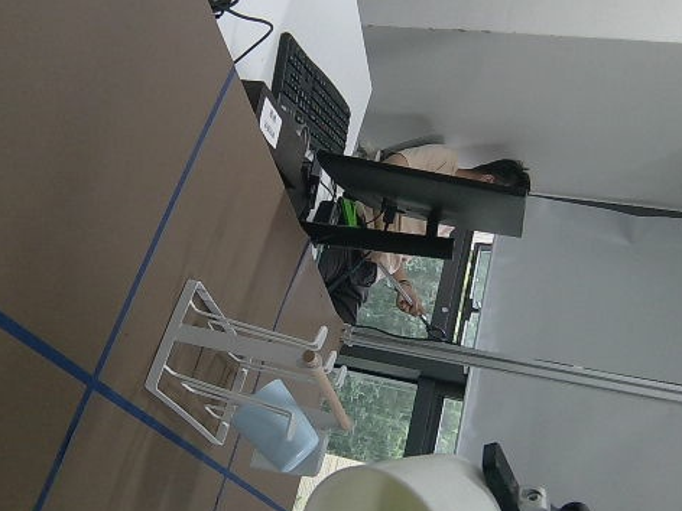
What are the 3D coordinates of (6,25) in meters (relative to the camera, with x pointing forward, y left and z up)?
(0.454, 0.230, 0.158)

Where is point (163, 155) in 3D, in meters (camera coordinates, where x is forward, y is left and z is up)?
(0.669, 0.178, 0.101)

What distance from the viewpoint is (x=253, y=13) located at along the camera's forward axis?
1.05 m

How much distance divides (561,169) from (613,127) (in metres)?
0.34

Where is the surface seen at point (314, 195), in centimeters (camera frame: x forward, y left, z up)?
(131.2, 5.2, 11.7)

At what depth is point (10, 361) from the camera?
1.658ft

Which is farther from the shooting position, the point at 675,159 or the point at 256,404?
the point at 675,159

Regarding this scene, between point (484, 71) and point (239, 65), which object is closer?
point (239, 65)

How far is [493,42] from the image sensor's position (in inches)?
89.85

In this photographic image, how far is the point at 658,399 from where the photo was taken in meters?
1.28

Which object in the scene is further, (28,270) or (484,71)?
(484,71)

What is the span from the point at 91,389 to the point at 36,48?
303 millimetres

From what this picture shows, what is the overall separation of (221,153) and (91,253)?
25.2 centimetres

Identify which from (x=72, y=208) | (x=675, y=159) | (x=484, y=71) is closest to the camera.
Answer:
(x=72, y=208)

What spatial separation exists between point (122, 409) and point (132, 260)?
0.496ft

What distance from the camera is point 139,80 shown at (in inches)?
24.13

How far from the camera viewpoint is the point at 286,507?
1249 millimetres

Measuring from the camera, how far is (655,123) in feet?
7.96

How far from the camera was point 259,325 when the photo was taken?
0.99 m

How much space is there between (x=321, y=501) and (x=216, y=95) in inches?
21.01

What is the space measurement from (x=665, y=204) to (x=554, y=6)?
3.498 ft

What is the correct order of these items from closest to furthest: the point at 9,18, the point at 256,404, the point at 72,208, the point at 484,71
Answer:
the point at 9,18, the point at 72,208, the point at 256,404, the point at 484,71

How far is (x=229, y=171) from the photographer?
0.82 meters
